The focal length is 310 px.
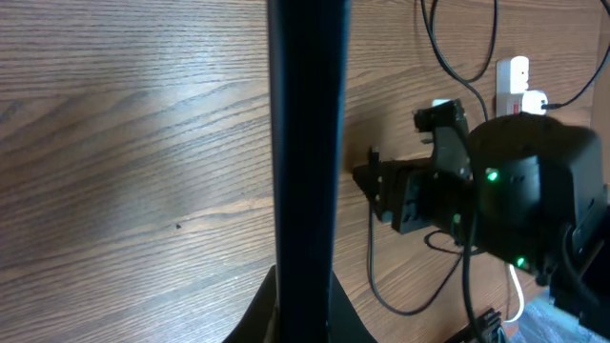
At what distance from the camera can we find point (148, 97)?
0.269m

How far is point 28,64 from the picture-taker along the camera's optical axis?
22.7cm

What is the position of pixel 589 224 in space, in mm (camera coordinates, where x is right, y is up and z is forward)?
(185, -34, 200)

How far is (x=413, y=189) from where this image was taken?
29.5 cm

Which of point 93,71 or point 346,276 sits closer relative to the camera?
point 93,71

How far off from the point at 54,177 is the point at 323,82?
28.5cm

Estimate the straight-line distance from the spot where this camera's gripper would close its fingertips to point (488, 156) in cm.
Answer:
16.5

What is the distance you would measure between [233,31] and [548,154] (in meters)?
0.272

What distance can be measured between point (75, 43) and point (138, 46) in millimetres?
44

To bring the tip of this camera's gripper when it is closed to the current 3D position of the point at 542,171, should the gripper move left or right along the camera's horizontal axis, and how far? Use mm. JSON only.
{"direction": "right", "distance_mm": 145}

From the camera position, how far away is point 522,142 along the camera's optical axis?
0.194 metres

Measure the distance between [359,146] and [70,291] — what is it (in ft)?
1.079

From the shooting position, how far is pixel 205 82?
0.955ft

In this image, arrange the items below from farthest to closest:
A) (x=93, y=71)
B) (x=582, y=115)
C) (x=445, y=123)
(x=582, y=115) > (x=445, y=123) > (x=93, y=71)

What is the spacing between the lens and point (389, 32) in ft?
1.283

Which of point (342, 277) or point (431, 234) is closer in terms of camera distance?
point (342, 277)

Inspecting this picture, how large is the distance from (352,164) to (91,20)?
294mm

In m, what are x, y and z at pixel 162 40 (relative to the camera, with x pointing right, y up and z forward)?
(-0.125, 0.115, 0.268)

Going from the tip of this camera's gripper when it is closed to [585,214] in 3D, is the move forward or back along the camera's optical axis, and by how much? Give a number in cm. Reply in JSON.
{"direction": "forward", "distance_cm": 9.9}

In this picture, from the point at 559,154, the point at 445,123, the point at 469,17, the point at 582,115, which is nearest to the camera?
the point at 559,154

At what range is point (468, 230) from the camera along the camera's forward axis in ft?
0.862

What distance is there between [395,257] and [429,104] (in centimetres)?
23.0

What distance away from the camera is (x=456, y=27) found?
451 mm

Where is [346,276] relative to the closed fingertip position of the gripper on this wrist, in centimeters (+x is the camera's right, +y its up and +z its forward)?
(5.5, -10.7, 32.1)

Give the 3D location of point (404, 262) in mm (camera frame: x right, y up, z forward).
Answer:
(150, -138, 471)

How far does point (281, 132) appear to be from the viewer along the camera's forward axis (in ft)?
0.160

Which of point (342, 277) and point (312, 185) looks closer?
point (312, 185)
